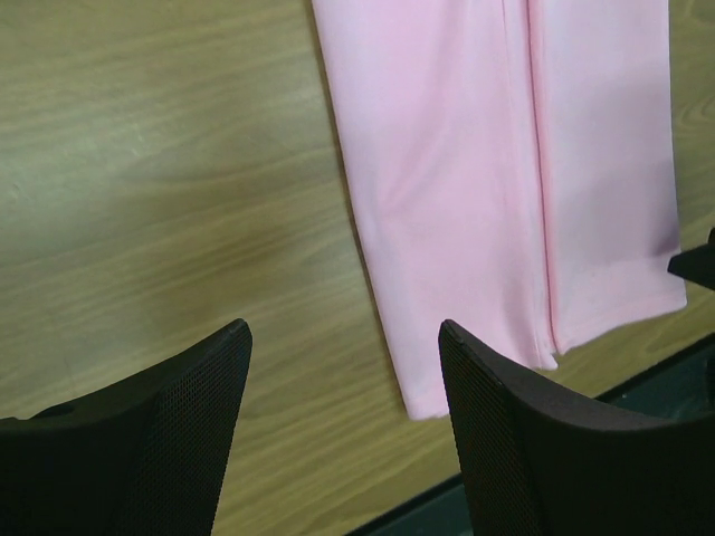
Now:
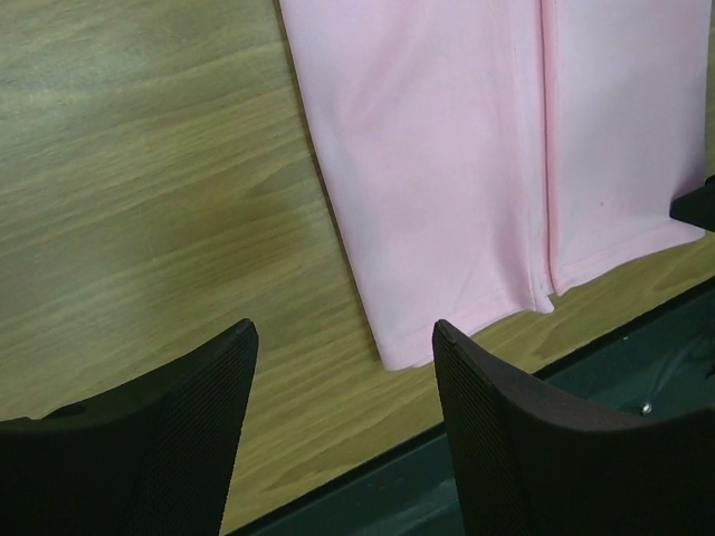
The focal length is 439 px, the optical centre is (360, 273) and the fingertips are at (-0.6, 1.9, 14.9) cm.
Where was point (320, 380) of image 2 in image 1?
[351, 428]
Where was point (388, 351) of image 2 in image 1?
[412, 402]
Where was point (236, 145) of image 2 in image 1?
[294, 225]
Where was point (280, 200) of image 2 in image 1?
[326, 269]
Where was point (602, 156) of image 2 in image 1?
[592, 236]
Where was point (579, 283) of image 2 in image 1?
[578, 343]
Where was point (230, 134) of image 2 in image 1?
[290, 216]
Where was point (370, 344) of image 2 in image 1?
[397, 396]
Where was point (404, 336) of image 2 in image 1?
[427, 389]
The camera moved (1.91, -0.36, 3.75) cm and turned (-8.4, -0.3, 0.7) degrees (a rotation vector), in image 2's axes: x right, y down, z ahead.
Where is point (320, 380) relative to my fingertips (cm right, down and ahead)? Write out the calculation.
Match in image 1: (351, 428)
Lens distortion: small
Without the rotation = (351, 428) rotated by (8.4, 0.3, -0.7) degrees = (355, 359)
Parallax in x = 355 - 320 = 35 px
Pixels from centre = 355 - 360 = -5 px
Depth = (focal length × move right - pixels from centre × move ahead) / parallax = (439 × 1.91 - (-5) × 3.75) / 35 = (838.49 - (-18.75)) / 35 = 857.24 / 35 = 24.5 cm
Right of the camera = (x - centre x) × depth / focal length = (320 - 360) × 24.5 / 439 = -2.2 cm
Down from the camera = (y - centre y) × depth / focal length = (380 - 273) × 24.5 / 439 = 6.0 cm
Offset = (right, down, depth) - fingertips = (-2.2, 6.0, 24.5) - (-0.6, 1.9, 14.9) = (-1.6, 4.1, 9.6) cm
Between the fingers? no
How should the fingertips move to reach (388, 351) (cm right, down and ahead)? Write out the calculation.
Match in image 1: (412, 402)
Lens distortion: small
Without the rotation = (412, 402) rotated by (8.4, 0.3, -0.7) degrees = (414, 334)
Parallax in x = 414 - 388 = 26 px
Pixels from centre = 414 - 360 = 54 px
Depth = (focal length × move right - pixels from centre × move ahead) / parallax = (439 × 1.91 - 54 × 3.75) / 26 = (838.49 - 202.5) / 26 = 635.99 / 26 = 24.5 cm
Right of the camera = (x - centre x) × depth / focal length = (388 - 360) × 24.5 / 439 = 1.6 cm
Down from the camera = (y - centre y) × depth / focal length = (351 - 273) × 24.5 / 439 = 4.4 cm
Offset = (right, down, depth) - fingertips = (1.6, 4.4, 24.5) - (-0.6, 1.9, 14.9) = (2.2, 2.5, 9.6) cm
Between the fingers? no
